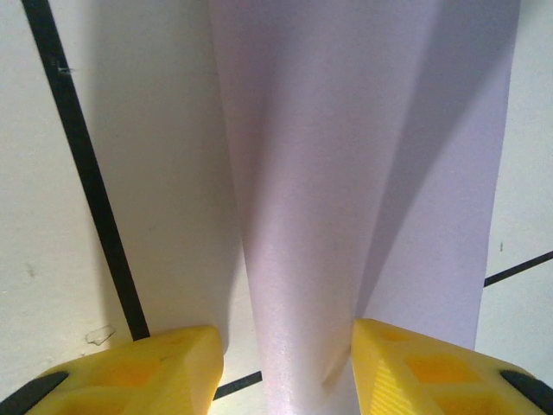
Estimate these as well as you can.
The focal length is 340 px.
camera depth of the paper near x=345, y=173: 0.090 m
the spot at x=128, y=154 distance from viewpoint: 0.069 m
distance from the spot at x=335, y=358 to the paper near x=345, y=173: 0.059 m
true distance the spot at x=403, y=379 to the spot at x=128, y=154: 0.068 m
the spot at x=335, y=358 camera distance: 0.107 m
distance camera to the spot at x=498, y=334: 0.142 m
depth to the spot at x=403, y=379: 0.061 m
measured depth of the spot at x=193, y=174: 0.075 m
